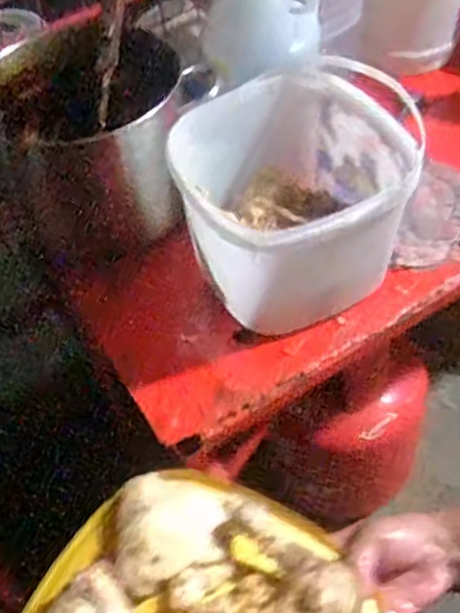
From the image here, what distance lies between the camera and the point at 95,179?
0.793m

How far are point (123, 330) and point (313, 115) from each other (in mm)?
391

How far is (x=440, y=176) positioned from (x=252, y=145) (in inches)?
9.28

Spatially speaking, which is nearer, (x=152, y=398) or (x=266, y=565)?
(x=266, y=565)

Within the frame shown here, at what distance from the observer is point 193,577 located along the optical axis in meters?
0.422

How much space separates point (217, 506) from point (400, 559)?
13.1 centimetres

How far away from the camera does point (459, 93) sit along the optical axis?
90.0 centimetres

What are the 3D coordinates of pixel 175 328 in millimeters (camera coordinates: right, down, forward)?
(-77, 31, 918)

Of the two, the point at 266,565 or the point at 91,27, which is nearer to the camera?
the point at 266,565

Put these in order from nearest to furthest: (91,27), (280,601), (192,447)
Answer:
(280,601) → (192,447) → (91,27)

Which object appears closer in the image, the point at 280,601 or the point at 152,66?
the point at 280,601

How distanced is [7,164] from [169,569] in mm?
707

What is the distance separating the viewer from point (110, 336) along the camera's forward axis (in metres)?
0.926

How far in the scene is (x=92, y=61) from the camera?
801 mm

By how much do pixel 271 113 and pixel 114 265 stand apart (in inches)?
11.50

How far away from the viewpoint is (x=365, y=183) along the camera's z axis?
75.1 centimetres

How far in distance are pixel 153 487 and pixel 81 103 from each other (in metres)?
0.543

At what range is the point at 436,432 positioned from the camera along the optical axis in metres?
1.422

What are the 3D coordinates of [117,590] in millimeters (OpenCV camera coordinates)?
(-71, 178, 401)

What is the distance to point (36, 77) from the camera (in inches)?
31.46

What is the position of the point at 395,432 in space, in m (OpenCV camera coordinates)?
(0.263, 0.201, 1.045)

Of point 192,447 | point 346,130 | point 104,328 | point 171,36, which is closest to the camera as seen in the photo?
point 192,447

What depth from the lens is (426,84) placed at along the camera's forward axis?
912 mm
